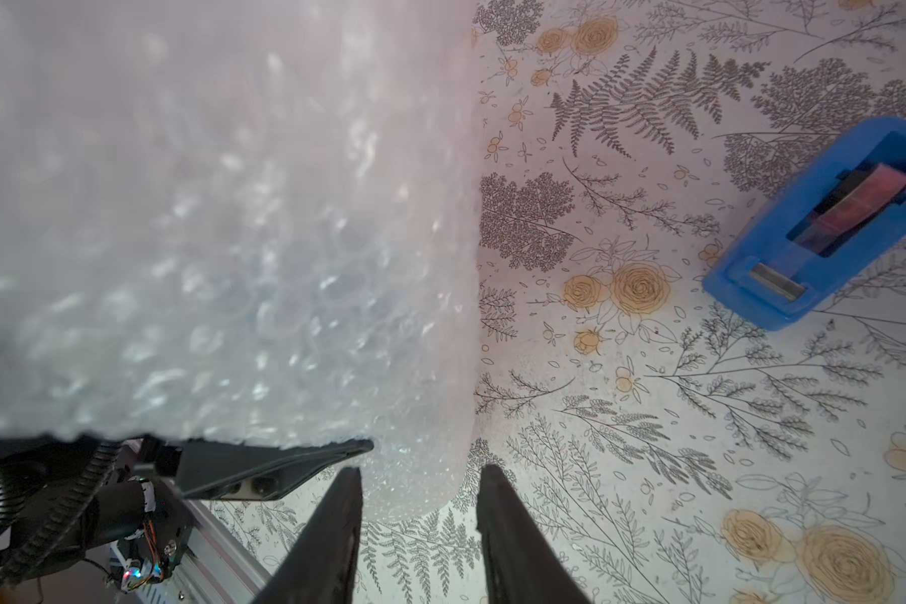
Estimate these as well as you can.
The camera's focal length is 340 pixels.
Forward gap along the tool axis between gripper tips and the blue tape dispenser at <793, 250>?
I'd say 0.138 meters.

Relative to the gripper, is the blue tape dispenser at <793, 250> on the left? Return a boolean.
False

